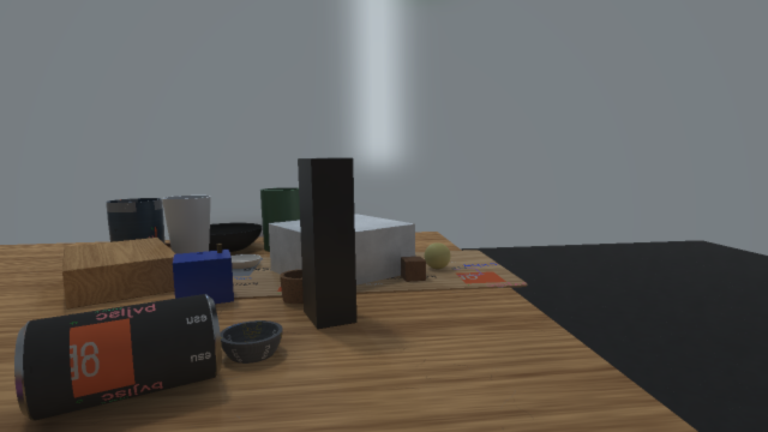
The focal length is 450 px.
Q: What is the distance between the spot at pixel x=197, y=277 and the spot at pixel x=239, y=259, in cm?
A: around 22.2 centimetres
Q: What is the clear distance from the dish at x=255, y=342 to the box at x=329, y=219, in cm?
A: around 4.6 centimetres
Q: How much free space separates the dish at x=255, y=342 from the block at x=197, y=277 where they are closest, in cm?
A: around 12.7 centimetres
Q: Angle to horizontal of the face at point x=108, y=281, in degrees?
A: around 90 degrees
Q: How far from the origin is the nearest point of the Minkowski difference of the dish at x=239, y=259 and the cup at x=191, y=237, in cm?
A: around 3.6 centimetres
